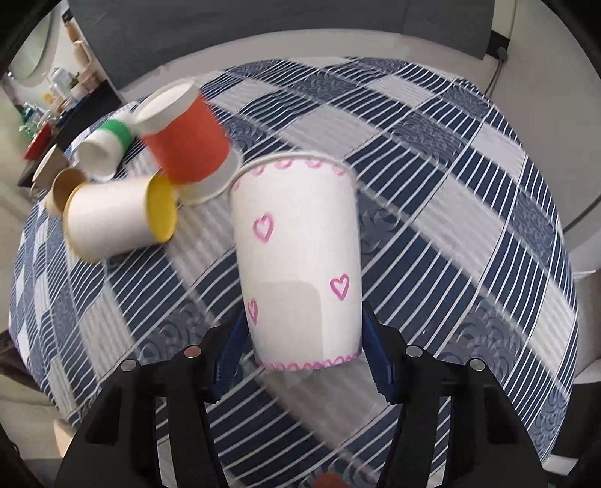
Input: False or true: from the camera, it is false that the white heart-print cup at (293, 202) is left of the orange cup at (174, 121)?
Output: true
Input: Which is nearer the left edge of the frame, the white heart-print cup at (293, 202) or the orange cup at (174, 121)?
Output: the orange cup
Input: In image coordinates where y increases downward, which object has the smaller y value: the white heart-print cup at (293, 202) or the orange cup at (174, 121)?
Output: the orange cup
Input: If you crop this photo from the bottom edge upward, is the orange cup at (174, 121) the last of the two to be cut away, compared with the white heart-print cup at (293, 202)?
Output: yes
